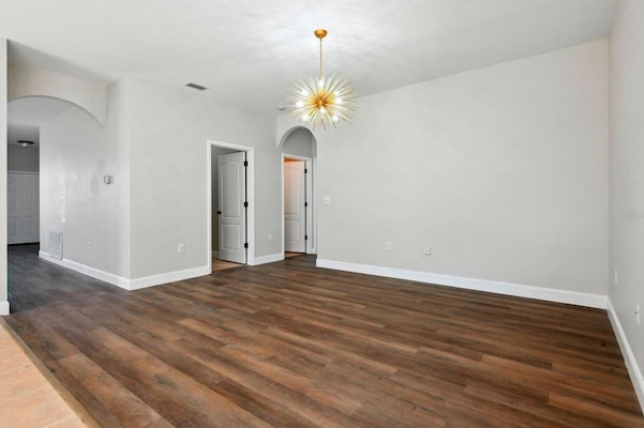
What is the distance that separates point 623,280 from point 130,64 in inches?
215

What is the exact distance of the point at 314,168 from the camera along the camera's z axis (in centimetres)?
763

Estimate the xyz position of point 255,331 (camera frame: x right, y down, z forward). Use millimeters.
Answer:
(-600, 1056, 3035)

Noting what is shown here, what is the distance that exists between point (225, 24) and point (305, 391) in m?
3.20

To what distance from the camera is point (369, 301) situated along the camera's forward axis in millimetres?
3963

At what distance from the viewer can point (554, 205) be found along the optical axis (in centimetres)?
391

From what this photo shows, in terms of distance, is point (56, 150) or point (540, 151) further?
point (56, 150)

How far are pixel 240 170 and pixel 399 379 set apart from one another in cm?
494

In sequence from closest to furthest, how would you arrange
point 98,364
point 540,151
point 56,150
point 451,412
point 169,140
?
point 451,412, point 98,364, point 540,151, point 169,140, point 56,150

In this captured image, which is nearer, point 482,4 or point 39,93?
point 482,4

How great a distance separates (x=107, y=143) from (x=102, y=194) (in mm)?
761

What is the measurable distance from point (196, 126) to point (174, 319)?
10.3 ft

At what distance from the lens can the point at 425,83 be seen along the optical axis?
15.7 feet

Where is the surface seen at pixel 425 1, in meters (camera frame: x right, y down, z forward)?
(0.88, -1.81, 2.90)

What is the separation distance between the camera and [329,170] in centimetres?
586

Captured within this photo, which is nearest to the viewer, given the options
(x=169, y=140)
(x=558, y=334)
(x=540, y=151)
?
(x=558, y=334)

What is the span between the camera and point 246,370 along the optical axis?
2.31 meters

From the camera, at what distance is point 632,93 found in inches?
92.2

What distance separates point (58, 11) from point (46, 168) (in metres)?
5.00

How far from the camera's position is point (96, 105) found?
15.7 feet

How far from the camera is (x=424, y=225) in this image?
4.85 m

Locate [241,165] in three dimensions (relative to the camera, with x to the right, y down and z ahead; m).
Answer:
(-1.50, -0.91, 6.27)

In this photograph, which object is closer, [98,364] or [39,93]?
[98,364]
